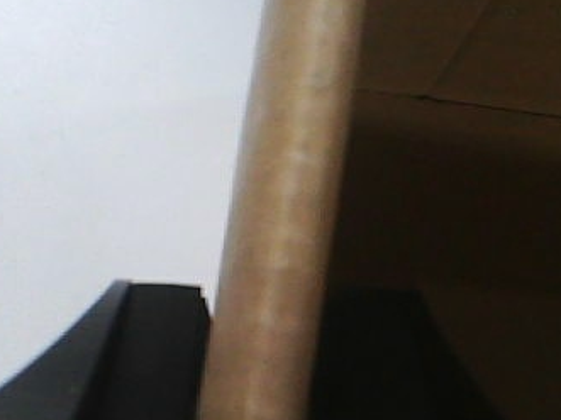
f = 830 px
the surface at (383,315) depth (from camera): 11.2 centimeters
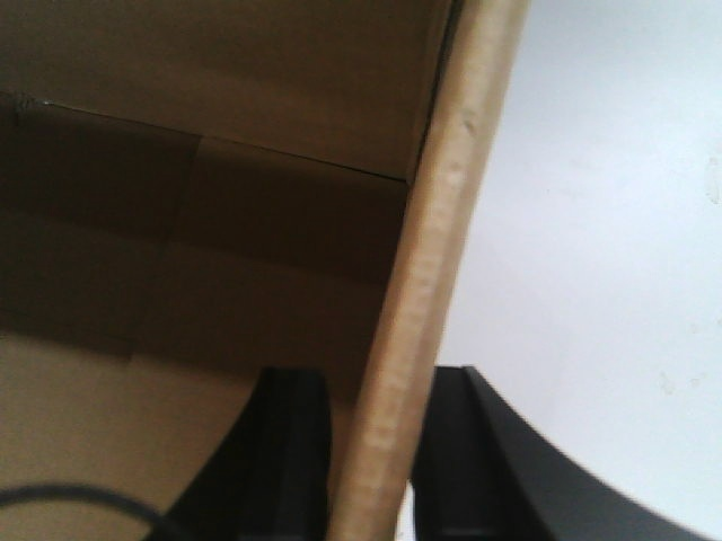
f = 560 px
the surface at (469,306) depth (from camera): 33.6 centimeters
